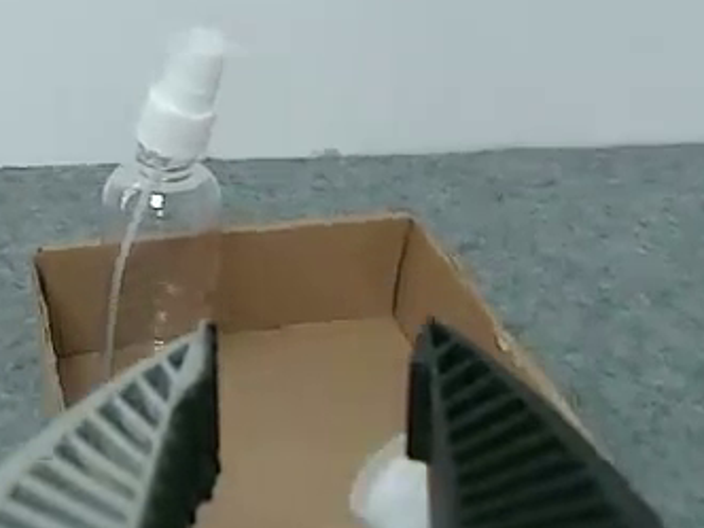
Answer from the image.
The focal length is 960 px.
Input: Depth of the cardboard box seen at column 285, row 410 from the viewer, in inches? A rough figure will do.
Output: 16 inches
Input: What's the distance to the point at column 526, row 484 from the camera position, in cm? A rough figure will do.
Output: 10 centimeters
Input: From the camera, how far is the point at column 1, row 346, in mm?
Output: 392 millimeters
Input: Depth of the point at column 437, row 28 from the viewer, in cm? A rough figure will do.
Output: 56 centimeters
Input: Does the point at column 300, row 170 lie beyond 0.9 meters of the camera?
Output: Nope
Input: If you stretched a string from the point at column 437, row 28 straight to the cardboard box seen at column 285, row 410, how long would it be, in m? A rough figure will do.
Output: 0.27 meters
